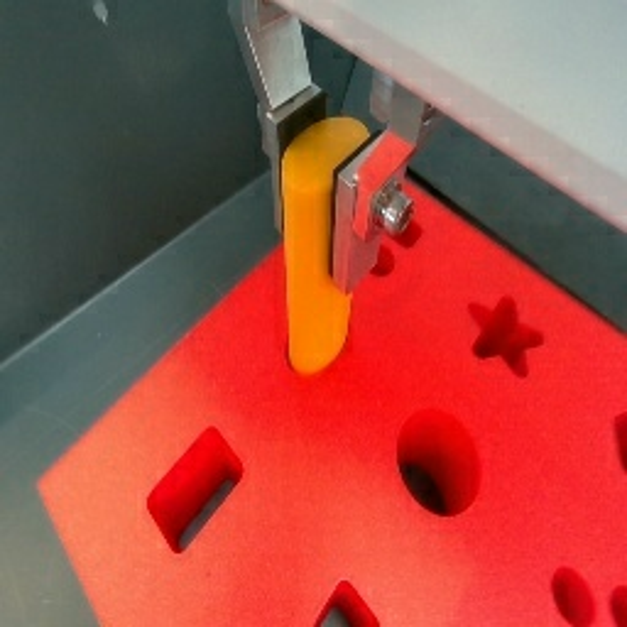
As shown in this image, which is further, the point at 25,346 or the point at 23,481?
the point at 25,346

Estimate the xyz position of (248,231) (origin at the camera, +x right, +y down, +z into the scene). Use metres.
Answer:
(-0.044, -0.047, 0.291)

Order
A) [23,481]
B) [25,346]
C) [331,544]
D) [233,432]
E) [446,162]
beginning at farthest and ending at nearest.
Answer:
[446,162]
[25,346]
[23,481]
[233,432]
[331,544]

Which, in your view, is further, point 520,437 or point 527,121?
point 520,437

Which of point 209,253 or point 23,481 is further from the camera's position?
point 209,253

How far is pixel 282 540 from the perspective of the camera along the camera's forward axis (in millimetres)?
145

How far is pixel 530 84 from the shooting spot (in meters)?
0.061

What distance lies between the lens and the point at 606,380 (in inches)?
7.06

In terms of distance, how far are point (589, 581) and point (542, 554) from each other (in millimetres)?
16

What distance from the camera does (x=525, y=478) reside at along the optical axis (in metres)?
0.158

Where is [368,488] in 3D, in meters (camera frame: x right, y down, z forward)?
(0.025, 0.053, 0.155)

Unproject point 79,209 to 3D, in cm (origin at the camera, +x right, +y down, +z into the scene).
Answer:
(-14.2, -4.9, 23.7)

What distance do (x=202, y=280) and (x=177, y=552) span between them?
15.1 cm

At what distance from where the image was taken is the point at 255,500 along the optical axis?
0.152m

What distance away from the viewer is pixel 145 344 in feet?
0.799

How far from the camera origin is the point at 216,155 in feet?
0.936

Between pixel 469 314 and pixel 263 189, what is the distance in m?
0.184

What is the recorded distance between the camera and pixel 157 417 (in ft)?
0.550

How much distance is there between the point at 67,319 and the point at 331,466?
19.7 centimetres

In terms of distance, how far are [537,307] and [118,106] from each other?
257mm

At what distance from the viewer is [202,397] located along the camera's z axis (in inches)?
6.78

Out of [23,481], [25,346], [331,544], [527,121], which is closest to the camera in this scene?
[527,121]

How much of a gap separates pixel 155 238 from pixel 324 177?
0.190m
